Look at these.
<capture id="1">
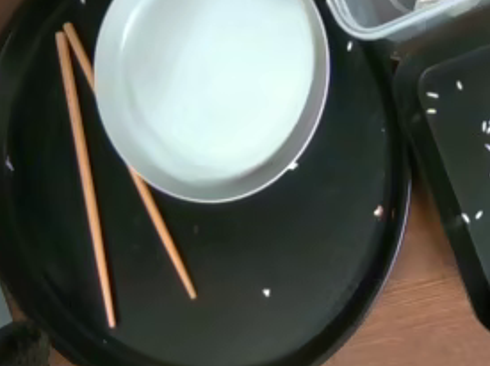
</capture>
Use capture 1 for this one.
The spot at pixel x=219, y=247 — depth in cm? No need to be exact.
45cm
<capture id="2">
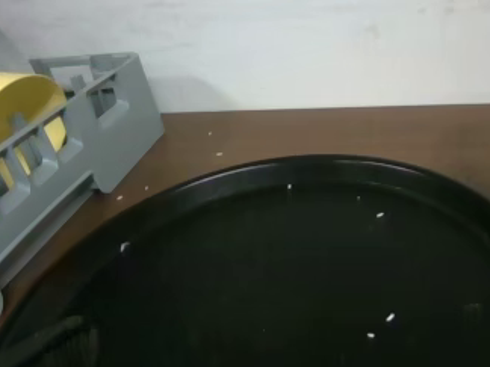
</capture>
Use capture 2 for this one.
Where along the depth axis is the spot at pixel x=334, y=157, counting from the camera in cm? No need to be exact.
47cm
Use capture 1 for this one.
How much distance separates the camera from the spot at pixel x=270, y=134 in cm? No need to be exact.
42cm
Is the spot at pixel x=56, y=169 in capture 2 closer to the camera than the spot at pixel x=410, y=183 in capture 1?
No
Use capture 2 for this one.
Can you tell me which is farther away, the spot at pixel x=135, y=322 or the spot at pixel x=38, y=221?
The spot at pixel x=38, y=221
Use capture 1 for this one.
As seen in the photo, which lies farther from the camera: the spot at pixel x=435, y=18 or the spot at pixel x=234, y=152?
The spot at pixel x=234, y=152
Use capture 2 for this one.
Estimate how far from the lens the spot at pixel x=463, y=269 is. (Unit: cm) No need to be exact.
33cm
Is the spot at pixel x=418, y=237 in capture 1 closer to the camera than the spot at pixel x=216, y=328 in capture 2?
No
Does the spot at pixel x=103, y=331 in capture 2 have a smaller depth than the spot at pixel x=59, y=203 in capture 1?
Yes
